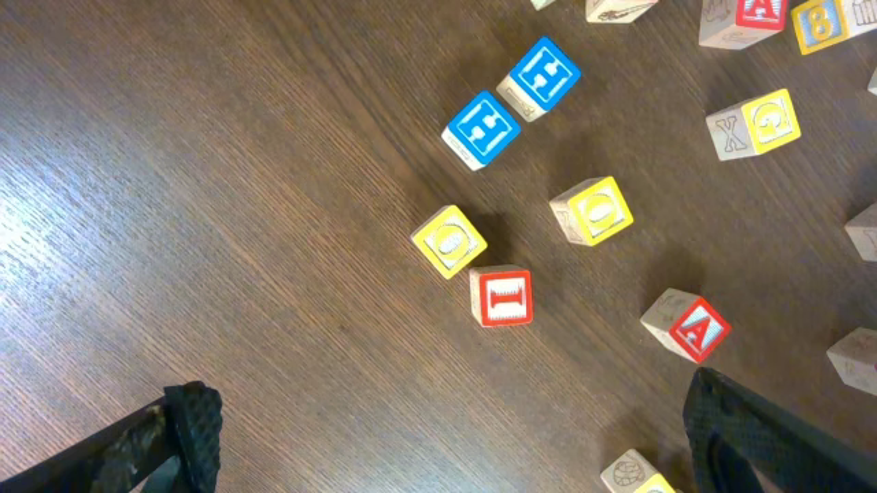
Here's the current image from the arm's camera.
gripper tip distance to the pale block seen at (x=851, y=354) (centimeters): 34.2
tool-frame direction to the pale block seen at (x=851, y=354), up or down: down
